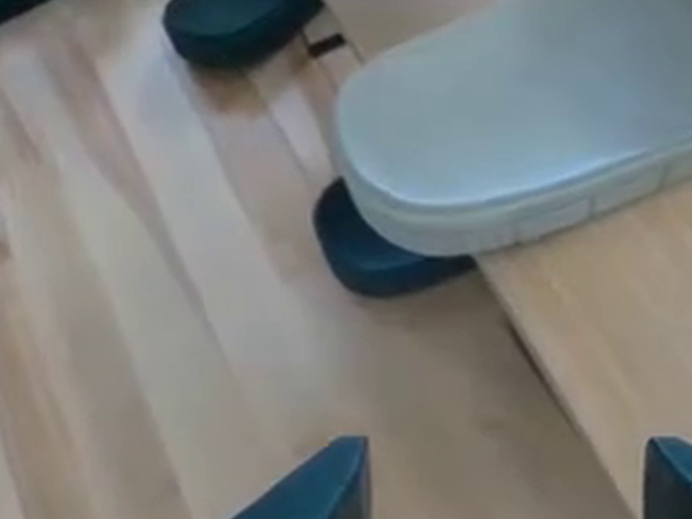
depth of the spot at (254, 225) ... 50 cm
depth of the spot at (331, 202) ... 45 cm
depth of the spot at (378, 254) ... 42 cm
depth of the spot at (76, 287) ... 51 cm
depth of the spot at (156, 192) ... 53 cm
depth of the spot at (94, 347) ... 48 cm
